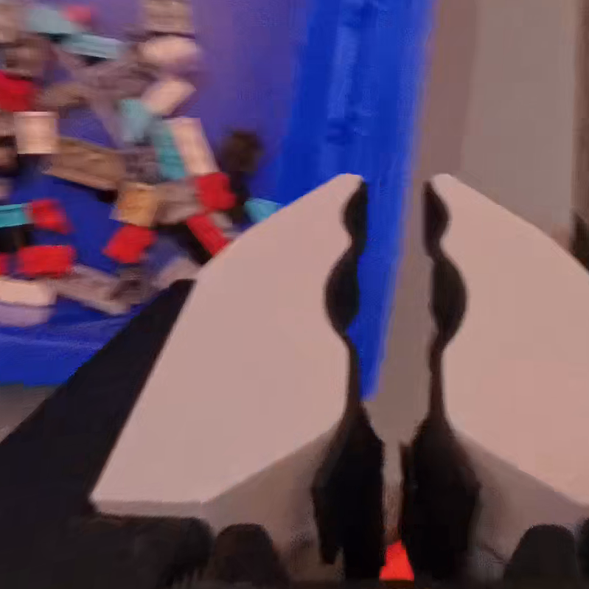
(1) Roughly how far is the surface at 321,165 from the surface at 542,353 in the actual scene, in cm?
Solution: Around 15.9 cm
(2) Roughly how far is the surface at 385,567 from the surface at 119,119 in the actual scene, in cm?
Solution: Around 22.8 cm
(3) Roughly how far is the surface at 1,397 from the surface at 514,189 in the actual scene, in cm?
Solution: Around 25.3 cm
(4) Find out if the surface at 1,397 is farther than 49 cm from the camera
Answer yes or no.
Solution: No
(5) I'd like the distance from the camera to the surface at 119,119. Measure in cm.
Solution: Around 24.8 cm
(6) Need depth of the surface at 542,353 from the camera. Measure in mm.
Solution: Around 79 mm
